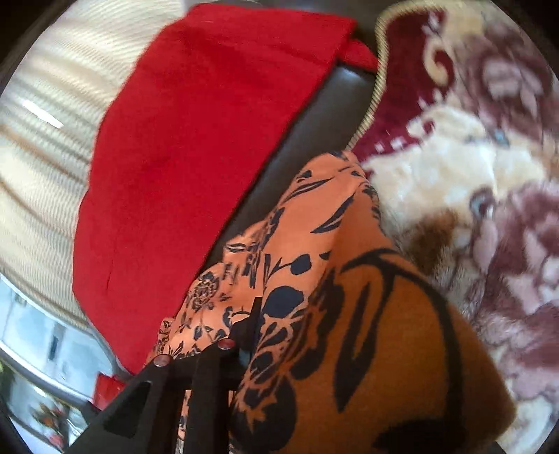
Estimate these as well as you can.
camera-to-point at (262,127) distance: 0.300 meters.
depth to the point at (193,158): 0.344 meters.
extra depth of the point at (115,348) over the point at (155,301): 0.115 meters.
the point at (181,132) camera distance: 0.337 meters.
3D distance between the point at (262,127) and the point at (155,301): 0.476 meters.
